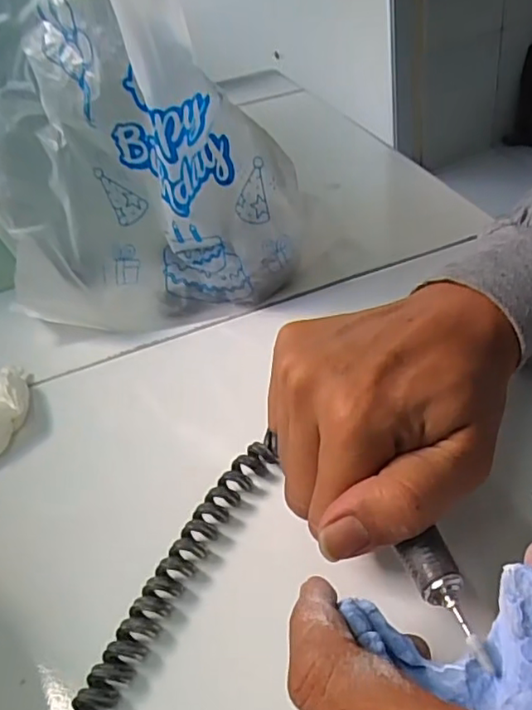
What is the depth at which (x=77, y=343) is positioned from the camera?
1.353 feet

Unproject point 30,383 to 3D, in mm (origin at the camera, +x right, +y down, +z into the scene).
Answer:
(-145, 20, 387)

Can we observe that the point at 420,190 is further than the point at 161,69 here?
Yes

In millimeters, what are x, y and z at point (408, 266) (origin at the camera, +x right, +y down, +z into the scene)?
(104, -63, 429)

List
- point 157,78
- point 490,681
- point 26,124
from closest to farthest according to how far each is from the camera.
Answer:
point 490,681 < point 157,78 < point 26,124

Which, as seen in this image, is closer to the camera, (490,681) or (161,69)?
(490,681)

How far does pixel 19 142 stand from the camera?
0.37 m

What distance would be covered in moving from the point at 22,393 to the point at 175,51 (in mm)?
198

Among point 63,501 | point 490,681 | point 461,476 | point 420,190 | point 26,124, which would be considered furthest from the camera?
point 420,190

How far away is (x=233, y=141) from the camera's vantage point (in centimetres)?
35.3

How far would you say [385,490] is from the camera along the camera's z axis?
8.05 inches

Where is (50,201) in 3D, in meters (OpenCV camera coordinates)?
(-0.126, -0.090, 0.380)

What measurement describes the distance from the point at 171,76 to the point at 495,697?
292mm

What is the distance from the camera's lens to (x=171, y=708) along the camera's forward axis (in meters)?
0.22

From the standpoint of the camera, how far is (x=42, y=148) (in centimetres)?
37.2

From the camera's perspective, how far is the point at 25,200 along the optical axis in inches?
14.75

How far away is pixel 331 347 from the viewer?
243 millimetres

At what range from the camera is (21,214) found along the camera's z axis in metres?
0.37

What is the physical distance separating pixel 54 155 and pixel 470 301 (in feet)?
0.84

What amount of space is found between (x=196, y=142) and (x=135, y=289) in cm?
10.8

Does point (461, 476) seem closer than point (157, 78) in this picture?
Yes

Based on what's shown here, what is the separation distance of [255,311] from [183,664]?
23.3 cm

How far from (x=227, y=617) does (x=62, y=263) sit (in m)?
0.24
